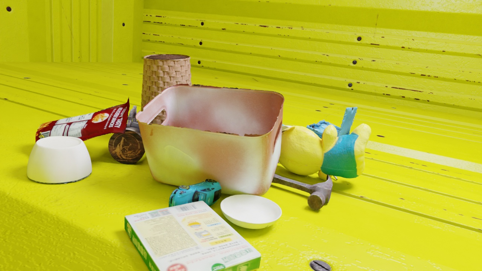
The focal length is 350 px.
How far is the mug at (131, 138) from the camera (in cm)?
81.0
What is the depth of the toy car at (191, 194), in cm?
59.9
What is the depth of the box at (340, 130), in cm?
97.6
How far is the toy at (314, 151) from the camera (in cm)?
78.9
